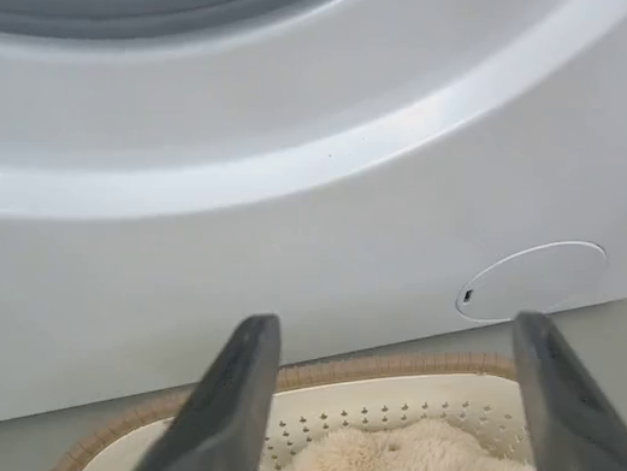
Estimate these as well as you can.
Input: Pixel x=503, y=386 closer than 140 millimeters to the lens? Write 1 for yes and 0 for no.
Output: 0
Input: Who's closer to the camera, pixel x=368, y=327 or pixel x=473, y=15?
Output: It's pixel x=473, y=15.
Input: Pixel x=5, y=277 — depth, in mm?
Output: It's roughly 326 millimeters from the lens.
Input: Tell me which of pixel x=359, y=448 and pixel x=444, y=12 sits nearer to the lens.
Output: Should be pixel x=444, y=12.
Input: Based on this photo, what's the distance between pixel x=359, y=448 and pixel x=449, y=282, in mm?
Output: ~129 millimeters
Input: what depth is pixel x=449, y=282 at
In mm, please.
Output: It's roughly 400 millimeters from the lens.
